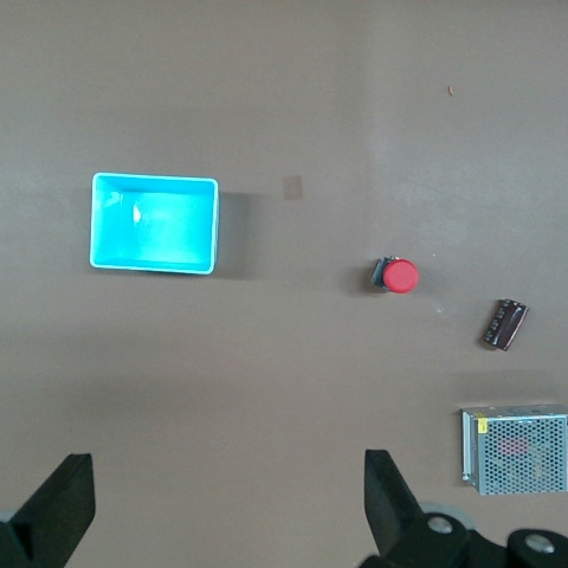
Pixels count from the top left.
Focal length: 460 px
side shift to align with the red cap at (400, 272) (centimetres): right: 16.6
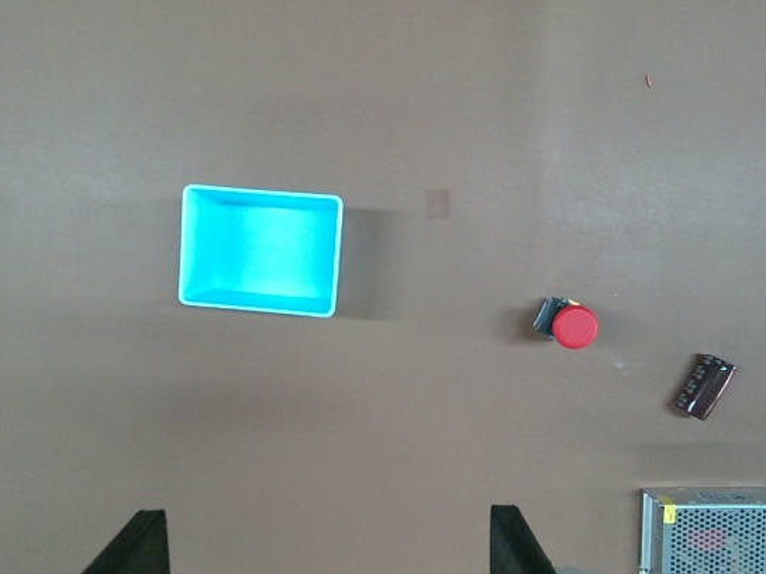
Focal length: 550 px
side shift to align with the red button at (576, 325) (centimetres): right: 19.2
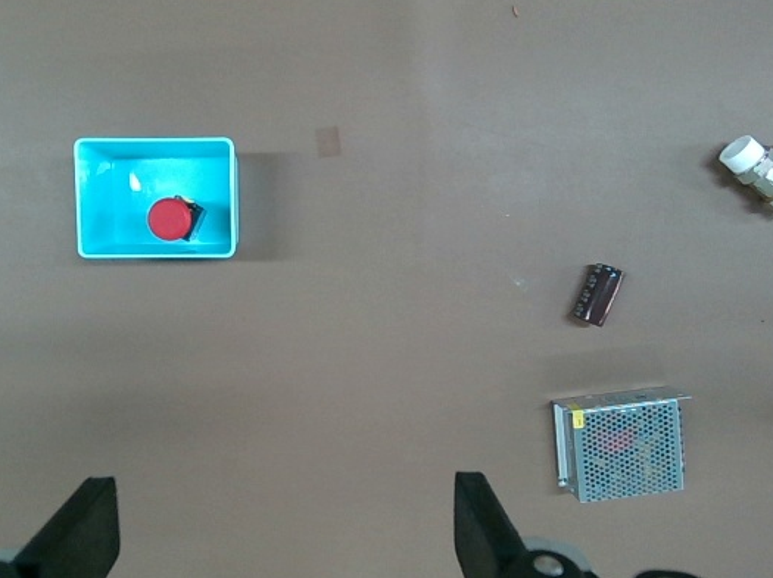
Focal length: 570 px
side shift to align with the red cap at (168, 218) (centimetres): left: 13.2
